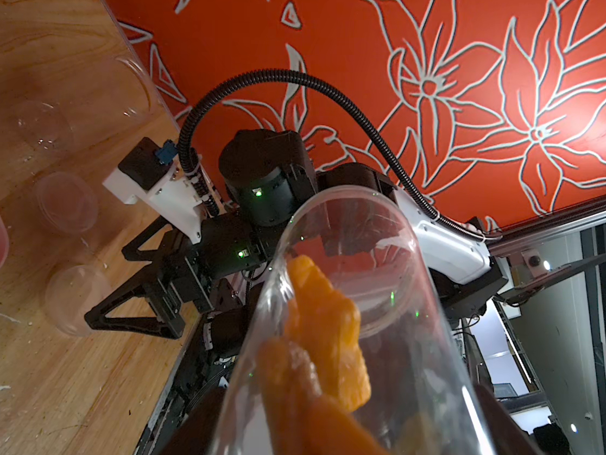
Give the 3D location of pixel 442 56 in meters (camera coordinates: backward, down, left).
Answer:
(-0.626, -0.296, -0.259)

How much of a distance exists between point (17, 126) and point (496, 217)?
0.82 metres

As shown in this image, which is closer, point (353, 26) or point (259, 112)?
point (353, 26)

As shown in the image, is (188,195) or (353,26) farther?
(353,26)

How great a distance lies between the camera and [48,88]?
443mm

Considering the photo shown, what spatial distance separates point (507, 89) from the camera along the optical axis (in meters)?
0.64

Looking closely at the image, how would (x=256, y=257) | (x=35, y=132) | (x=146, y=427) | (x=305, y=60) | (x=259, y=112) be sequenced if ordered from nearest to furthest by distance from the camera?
(x=256, y=257) → (x=35, y=132) → (x=146, y=427) → (x=305, y=60) → (x=259, y=112)

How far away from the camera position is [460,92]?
655 mm

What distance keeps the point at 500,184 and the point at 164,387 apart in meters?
0.70

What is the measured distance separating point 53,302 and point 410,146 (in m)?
0.61

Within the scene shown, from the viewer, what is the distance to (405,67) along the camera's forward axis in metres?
0.65

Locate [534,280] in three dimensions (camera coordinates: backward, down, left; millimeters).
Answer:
(-757, 108, -507)

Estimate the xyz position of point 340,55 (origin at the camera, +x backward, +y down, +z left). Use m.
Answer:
(-0.649, -0.299, -0.072)

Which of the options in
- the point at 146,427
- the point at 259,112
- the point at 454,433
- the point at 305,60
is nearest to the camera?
the point at 454,433

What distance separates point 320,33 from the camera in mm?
635

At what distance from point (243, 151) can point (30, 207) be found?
0.730 feet

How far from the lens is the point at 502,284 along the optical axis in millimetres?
486

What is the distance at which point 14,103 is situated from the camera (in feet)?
1.32

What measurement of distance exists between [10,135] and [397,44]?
22.20 inches

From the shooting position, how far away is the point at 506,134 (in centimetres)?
68.4

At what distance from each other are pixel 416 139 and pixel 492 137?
0.15m

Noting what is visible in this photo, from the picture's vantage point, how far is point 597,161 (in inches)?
27.06

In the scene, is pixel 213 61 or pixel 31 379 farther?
pixel 213 61
